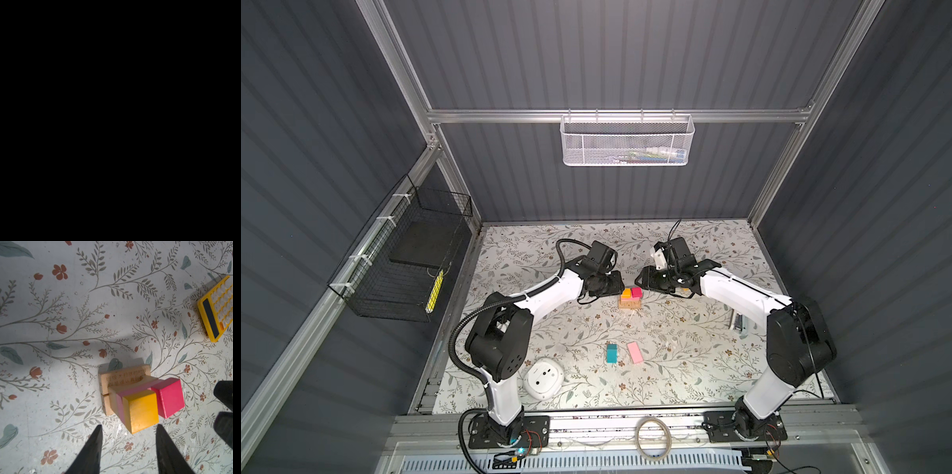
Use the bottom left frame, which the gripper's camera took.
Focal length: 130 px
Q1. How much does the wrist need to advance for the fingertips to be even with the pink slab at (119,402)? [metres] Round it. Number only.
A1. 0.04

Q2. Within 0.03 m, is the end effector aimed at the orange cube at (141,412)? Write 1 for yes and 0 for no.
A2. 1

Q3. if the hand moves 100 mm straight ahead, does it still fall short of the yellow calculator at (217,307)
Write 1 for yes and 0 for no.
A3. 1

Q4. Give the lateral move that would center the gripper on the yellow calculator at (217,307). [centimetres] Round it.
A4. right by 18

